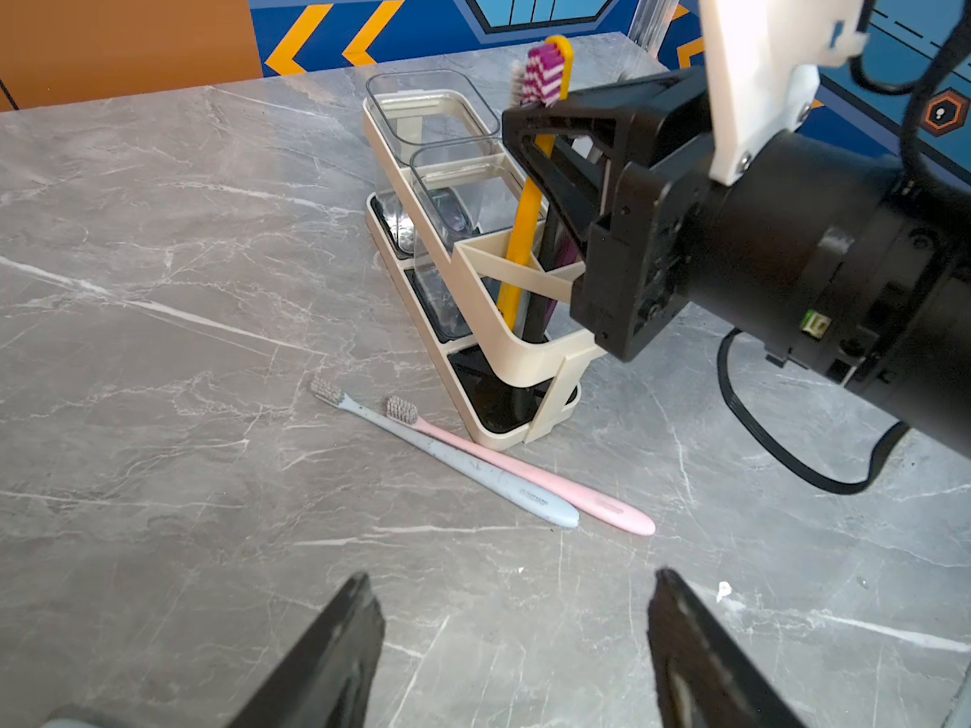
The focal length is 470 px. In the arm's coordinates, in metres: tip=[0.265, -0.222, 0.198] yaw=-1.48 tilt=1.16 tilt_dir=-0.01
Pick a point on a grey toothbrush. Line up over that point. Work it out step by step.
Grey toothbrush: at (500, 481)
Where the gripper would land: (436, 679)
Gap right in the picture ≈ 0.029 m
Gap up in the picture ≈ 0.093 m
Picture right, in the arm's axes = (cos(yaw), sin(yaw)) = (cos(-1.48), sin(-1.48)) = (0.091, -0.996)
Picture up, in the arm's axes = (-sin(yaw), cos(yaw)) = (0.996, 0.091)
Move = gap right · picture right + gap up · picture up = 0.029 · (0.091, -0.996) + 0.093 · (0.996, 0.091) = (0.095, -0.020) m
Goal = tip + move = (0.265, -0.222) + (0.095, -0.020) = (0.360, -0.242) m
Distance to move = √(0.095² + (-0.020)²) = 0.097 m
Already lined up (within 0.02 m)? 0.097 ≥ 0.02, so no
